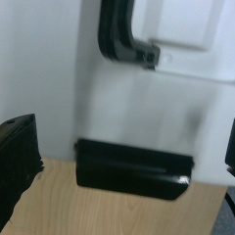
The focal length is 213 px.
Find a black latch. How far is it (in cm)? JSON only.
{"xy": [132, 169], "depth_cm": 12.4}
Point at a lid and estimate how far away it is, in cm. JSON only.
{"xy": [52, 73], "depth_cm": 11.8}
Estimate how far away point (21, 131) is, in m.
0.081
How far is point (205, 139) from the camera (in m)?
0.124
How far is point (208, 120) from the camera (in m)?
0.121
